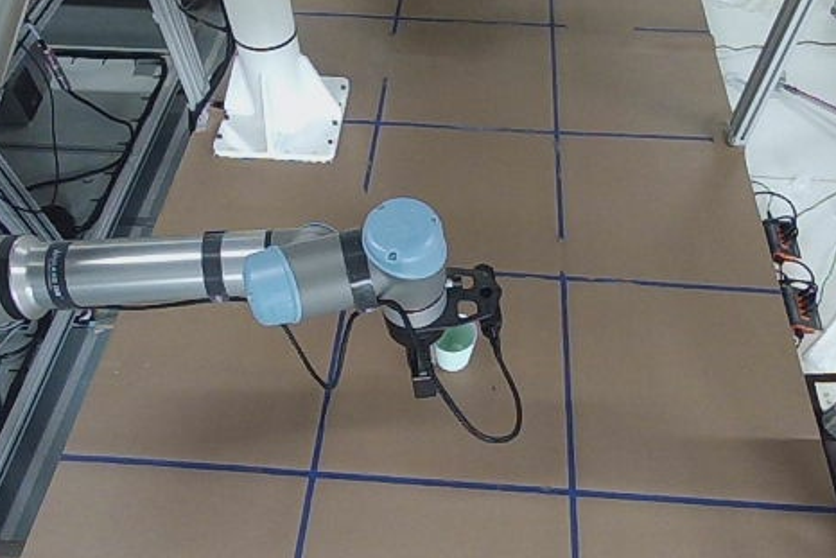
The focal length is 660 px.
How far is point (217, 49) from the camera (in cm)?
135.6
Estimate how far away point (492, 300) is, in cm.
75.1
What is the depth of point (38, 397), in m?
1.932
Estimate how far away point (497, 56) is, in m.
1.631
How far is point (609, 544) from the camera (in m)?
0.964
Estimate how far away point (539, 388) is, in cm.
110.9
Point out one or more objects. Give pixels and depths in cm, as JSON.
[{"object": "white pedestal column with base", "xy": [280, 106], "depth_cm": 138.3}]
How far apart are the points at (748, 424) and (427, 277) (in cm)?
71.0
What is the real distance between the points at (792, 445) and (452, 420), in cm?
54.1
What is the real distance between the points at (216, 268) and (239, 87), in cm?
81.7
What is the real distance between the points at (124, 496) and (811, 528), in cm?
102.7
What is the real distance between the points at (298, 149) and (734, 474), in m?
1.031
